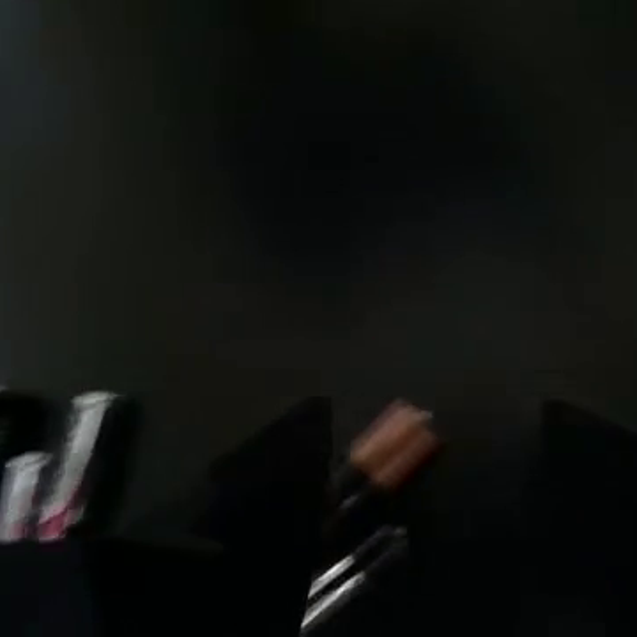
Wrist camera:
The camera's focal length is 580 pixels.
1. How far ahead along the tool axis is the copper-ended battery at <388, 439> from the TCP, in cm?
1.6 centimetres from the fingertips.
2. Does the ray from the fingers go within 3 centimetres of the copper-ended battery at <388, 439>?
yes
